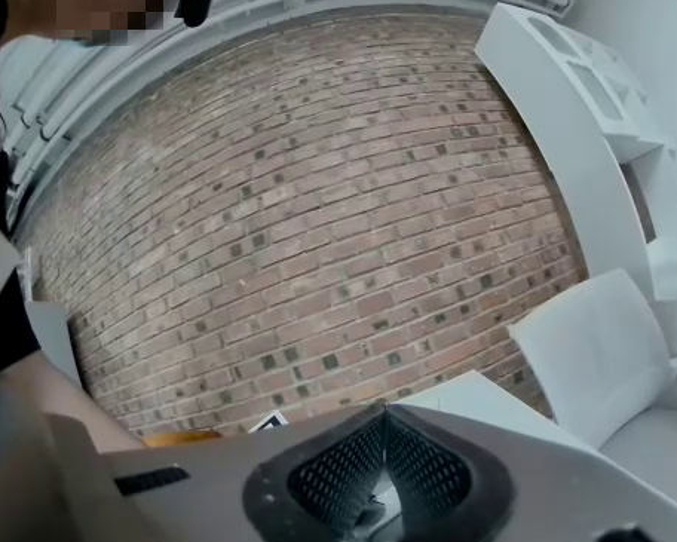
1. Compute the depth of point 186,175 in camera coordinates. [centimeters] Leave out the unit.
77.3
2. please estimate depth for point 321,385
[centimeters] Leave out the unit.
62.6
3. depth from camera for point 205,241
[centimeters] Leave out the unit.
72.5
4. Does point 281,137 lie farther from the camera than point 394,281? Reply YES or NO.
YES
5. What's the as-the-crow-flies distance from point 567,441 to point 446,322? [centimeters] Leave out the unit.
45.7
6. How distant is point 281,137 from point 205,241? [centimeters] Leave out the unit.
43.2
7. What's the length of the vector from point 186,175 to point 321,385? [centimeters] Leave out the unit.
88.3
